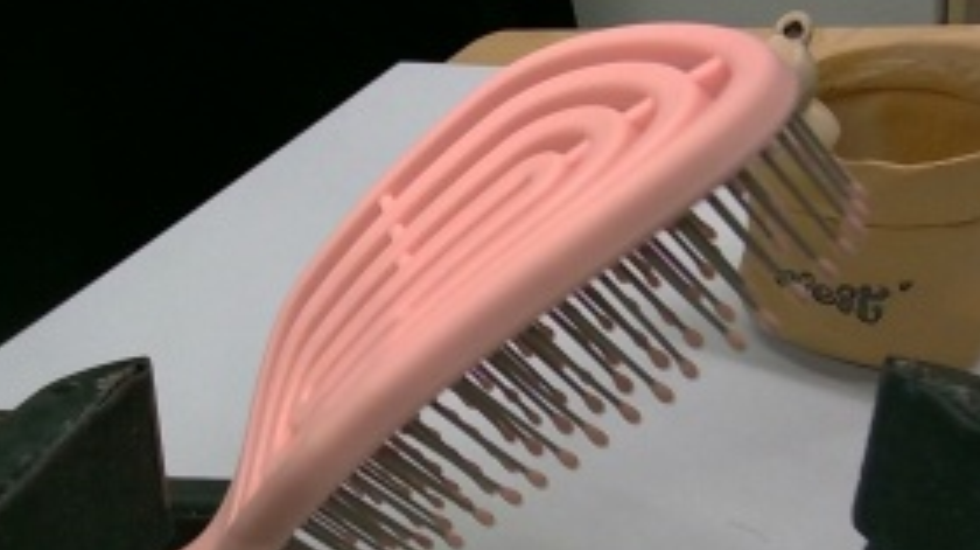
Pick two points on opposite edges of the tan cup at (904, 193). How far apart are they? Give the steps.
Actual size ≈ 9.6 cm
Edges: (865, 361), (941, 40)
Apparent size = √((941 - 865)² + (361 - 40)²) = 330 px
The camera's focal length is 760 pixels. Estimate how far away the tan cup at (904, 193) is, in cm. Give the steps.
Distance from the camera = focal length × actual size / apparent size = 760 × 9.6 / 330 = 22.1 cm
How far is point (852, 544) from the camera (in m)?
0.201
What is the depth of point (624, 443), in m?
0.252
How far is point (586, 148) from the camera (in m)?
0.102
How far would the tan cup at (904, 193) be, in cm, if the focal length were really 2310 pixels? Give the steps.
Distance from the camera = focal length × actual size / apparent size = 2310 × 9.6 / 330 = 67.2 cm
